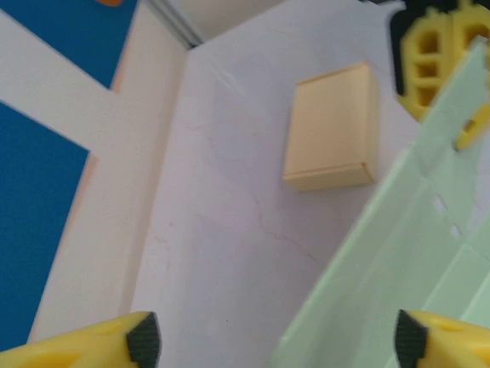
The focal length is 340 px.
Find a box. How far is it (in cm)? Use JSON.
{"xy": [332, 152], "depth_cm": 38.7}
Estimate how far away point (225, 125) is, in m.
0.578
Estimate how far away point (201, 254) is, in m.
0.486
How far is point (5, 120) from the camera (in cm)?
42.6
